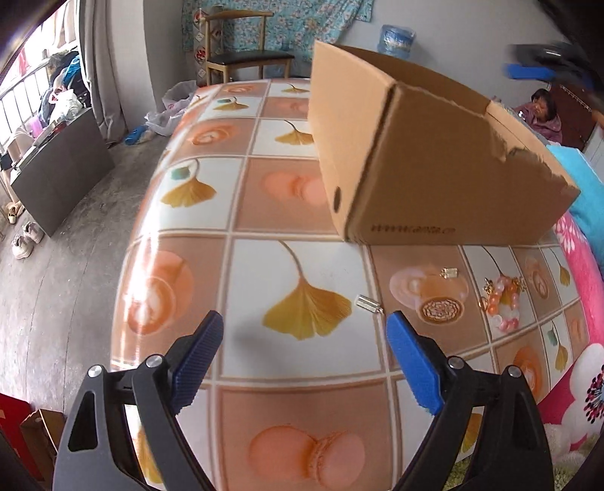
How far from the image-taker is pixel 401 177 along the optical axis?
110mm

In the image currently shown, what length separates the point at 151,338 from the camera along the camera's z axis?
0.362 feet

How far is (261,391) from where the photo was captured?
4.14 inches

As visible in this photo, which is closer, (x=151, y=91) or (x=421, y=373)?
(x=421, y=373)

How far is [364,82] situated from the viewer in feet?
0.30

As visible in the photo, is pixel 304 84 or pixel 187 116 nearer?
pixel 187 116

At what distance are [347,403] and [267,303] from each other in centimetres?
7.4

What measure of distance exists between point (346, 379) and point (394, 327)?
0.134ft

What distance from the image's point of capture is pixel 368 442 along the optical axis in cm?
9.2

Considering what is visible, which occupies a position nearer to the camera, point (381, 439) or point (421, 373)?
point (421, 373)

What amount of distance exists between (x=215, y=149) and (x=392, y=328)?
0.23 meters

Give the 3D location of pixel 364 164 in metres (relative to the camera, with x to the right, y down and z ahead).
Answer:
(0.031, -0.045, 0.106)

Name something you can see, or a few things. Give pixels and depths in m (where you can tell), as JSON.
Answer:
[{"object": "small silver charm", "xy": [367, 303], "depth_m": 0.140}, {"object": "counter", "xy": [242, 212], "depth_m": 0.170}, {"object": "pink bead bracelet", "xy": [504, 300]}]

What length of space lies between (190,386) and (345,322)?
93 mm

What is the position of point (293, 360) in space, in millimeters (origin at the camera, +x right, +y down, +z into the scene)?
(-5, 58, 117)

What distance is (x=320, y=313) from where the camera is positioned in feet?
0.44

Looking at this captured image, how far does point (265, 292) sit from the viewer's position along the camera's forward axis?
0.14m

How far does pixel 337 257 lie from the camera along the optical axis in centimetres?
15.7
